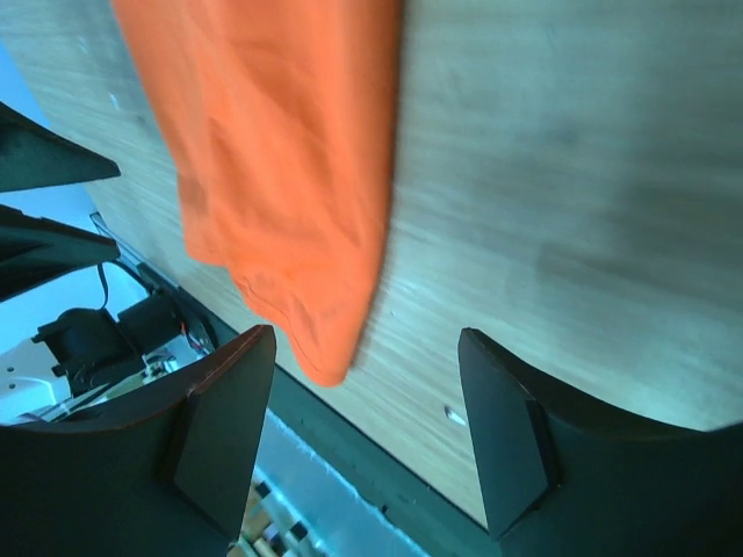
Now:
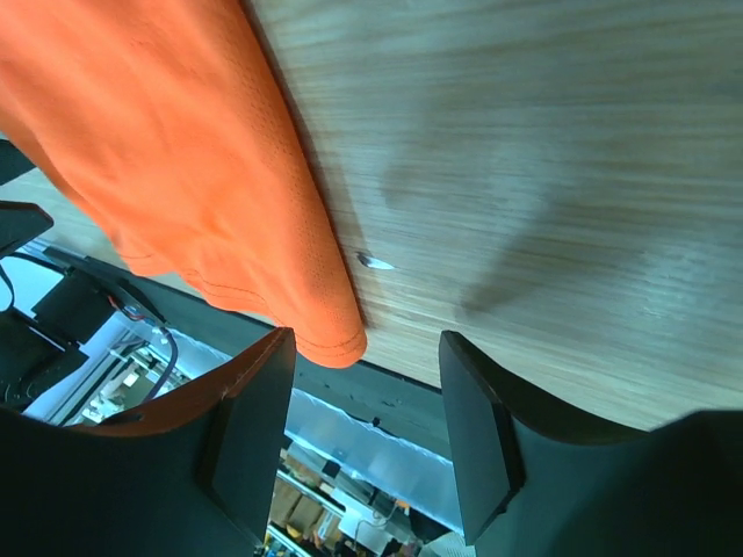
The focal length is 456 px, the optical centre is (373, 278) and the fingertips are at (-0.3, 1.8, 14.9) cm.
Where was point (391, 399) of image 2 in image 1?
[408, 497]
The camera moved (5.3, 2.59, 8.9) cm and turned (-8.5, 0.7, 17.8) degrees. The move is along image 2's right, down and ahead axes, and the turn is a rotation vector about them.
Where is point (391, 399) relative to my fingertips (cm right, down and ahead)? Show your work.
In image 1: (408, 497)
Lens distortion: small
Corrected for the turn = (408, 497) rotated by (8.5, -0.7, -17.8) degrees = (452, 401)
Parallax in x = 452 − 391 = 61 px
Pixels from centre = 452 − 373 = 79 px
Depth = (focal length × move right − pixels from centre × move ahead) / parallax = (456 × 5.3 − 79 × 8.9) / 61 = (2416.8 − 703.1) / 61 = 1713.7 / 61 = 28.1 cm
Right of the camera = (x − centre x) × depth / focal length = (391 − 373) × 28.1 / 456 = 1.1 cm
Down from the camera = (y − centre y) × depth / focal length = (399 − 278) × 28.1 / 456 = 7.5 cm
Offset = (right, down, depth) − fingertips = (1.1, 7.5, 28.1) − (-0.3, 1.8, 14.9) = (1.4, 5.7, 13.2) cm
Between the fingers? no
